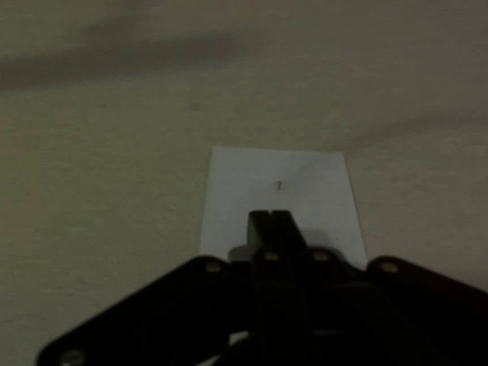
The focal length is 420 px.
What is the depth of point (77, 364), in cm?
8.4
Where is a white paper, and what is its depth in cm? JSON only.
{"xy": [228, 176], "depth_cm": 24.2}
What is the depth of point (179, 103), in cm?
29.3
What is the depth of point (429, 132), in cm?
26.4
